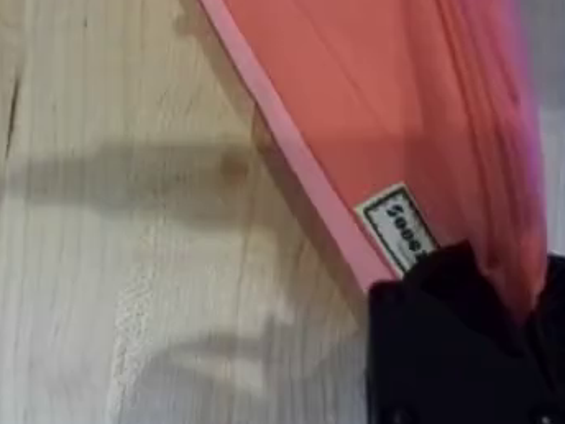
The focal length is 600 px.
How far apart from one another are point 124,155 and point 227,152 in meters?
0.040

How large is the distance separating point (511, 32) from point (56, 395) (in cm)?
20.9

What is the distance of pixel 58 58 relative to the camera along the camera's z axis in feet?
0.819

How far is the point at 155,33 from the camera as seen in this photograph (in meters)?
0.252

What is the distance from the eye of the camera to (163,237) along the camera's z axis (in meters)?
0.247

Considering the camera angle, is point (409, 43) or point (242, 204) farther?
point (242, 204)

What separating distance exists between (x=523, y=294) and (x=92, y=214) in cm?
16.6

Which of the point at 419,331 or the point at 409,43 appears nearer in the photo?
the point at 419,331

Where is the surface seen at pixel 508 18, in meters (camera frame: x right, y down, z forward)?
(0.066, -0.057, 0.169)

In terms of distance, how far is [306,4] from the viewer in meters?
0.203

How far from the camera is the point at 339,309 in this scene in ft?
0.814

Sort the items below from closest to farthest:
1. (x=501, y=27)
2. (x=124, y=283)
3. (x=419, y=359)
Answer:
(x=419, y=359), (x=501, y=27), (x=124, y=283)

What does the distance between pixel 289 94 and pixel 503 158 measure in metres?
0.076

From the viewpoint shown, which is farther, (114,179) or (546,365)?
(114,179)

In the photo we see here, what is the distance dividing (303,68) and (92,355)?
0.137m

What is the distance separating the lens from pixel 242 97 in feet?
0.827

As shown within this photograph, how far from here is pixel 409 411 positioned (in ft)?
0.403

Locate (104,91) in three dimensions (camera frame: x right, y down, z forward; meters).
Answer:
(-0.070, -0.048, 0.250)

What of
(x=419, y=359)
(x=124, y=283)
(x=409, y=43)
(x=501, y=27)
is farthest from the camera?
(x=124, y=283)

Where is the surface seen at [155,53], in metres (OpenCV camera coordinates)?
(-0.050, -0.064, 0.252)

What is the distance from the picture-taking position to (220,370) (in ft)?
0.803

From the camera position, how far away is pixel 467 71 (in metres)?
0.175

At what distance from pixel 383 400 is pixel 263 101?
11.7 centimetres
